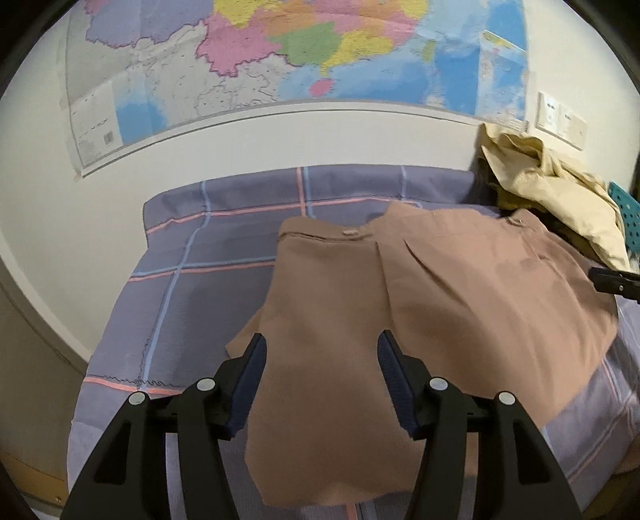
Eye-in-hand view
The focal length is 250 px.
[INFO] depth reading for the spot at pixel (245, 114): 29.4 cm
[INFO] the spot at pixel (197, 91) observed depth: 25.4 cm
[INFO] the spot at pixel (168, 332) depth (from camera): 19.0 cm
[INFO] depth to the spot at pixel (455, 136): 33.4 cm
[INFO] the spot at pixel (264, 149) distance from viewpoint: 33.5 cm
